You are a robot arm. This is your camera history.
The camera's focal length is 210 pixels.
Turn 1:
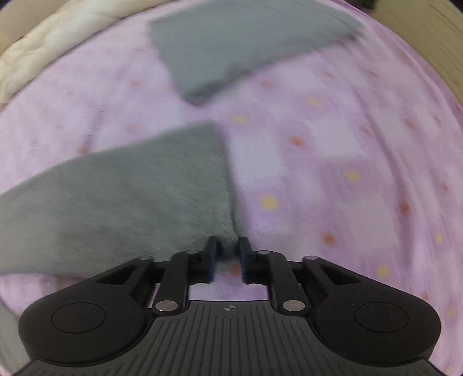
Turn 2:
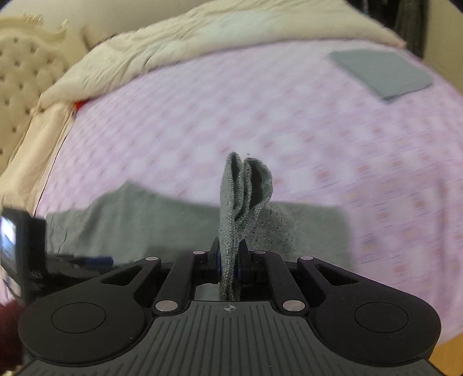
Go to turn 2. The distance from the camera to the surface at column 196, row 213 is 348mm.
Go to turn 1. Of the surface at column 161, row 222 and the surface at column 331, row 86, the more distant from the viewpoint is the surface at column 331, row 86.
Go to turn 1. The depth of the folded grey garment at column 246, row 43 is 215mm.
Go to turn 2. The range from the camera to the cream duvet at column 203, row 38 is 691mm.
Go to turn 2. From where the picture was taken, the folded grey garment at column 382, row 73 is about 430mm away.
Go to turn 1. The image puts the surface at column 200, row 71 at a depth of 210mm.
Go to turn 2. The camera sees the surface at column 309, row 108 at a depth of 416mm.
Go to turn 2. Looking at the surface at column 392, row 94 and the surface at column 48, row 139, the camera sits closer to the surface at column 392, row 94.
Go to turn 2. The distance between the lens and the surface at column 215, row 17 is 767mm.
